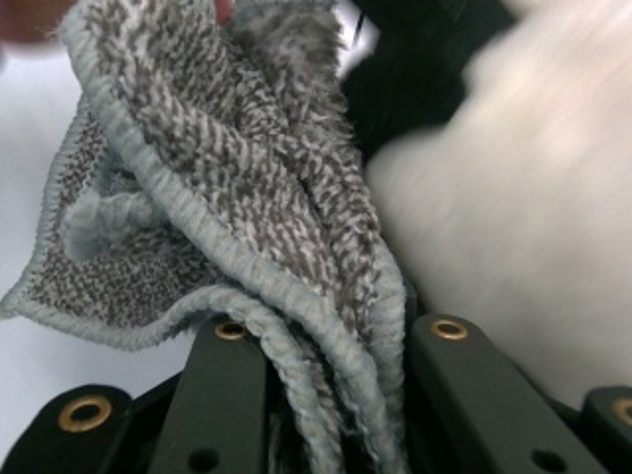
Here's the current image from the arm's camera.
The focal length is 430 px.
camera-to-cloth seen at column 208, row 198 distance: 7.6 cm
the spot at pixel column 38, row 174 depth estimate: 19.5 cm
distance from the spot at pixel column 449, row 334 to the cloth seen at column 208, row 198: 4.8 cm
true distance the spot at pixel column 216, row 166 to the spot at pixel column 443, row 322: 4.9 cm
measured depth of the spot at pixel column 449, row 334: 7.4 cm
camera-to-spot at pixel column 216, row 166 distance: 7.7 cm
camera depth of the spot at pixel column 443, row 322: 7.8 cm
